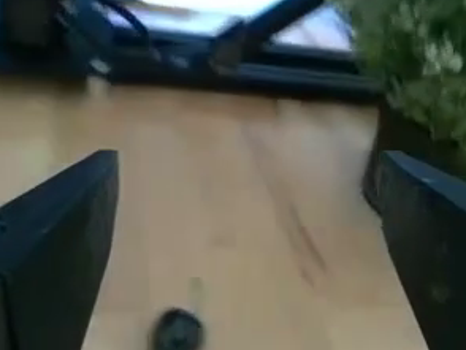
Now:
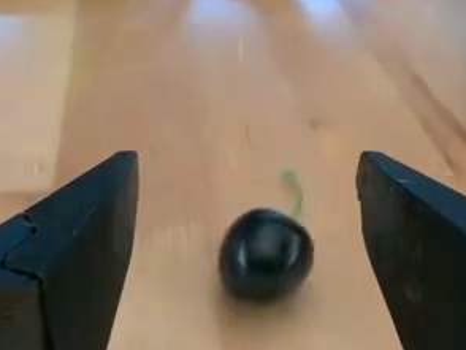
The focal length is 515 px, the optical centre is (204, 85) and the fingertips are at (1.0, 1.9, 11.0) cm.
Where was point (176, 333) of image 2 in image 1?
out of view
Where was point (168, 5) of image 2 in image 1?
[119, 135]
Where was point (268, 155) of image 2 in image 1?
[184, 264]
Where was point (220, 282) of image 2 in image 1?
out of view
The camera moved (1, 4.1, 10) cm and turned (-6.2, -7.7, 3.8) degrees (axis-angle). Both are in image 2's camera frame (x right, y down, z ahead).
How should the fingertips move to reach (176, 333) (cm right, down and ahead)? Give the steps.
Same point in image 1: out of view, so can't triangulate
Estimated depth ≈ 13.0 cm
Right of the camera = (x − centre x) × depth / focal length = (176 − 204) × 13.0 / 515 = -0.7 cm
Down from the camera = (y − centre y) × depth / focal length = (333 − 85) × 13.0 / 515 = 6.3 cm
Offset = (right, down, depth) − fingertips = (-0.7, 6.3, 13.0) − (1.0, 1.9, 11.0) = (-1.7, 4.4, 2.0) cm
Is that point where the fingertips would close? no
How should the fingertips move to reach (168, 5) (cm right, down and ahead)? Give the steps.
Same point in image 1: (119, 135)
Lens distortion: small
With the camera's turn undone = (119, 135) rotated by (6.2, 7.7, -3.8) degrees = (191, 82)
Shift in y = 82 − 5 = 77 px
Pixels from centre = 82 − 85 = -3 px
Depth = (focal length × move down − pixels from centre × move ahead) / shift = (515 × 4.1 − (-3) × 10) / 77 = (2111.5 − (-30)) / 77 = 2141.5 / 77 = 27.8 cm
Right of the camera = (x − centre x) × depth / focal length = (168 − 204) × 27.8 / 515 = -1.9 cm
Down from the camera = (y − centre y) × depth / focal length = (5 − 85) × 27.8 / 515 = -4.3 cm
Offset = (right, down, depth) − fingertips = (-1.9, -4.3, 27.8) − (1.0, 1.9, 11.0) = (-2.9, -6.2, 16.8) cm
Is that point where the fingertips would close? no
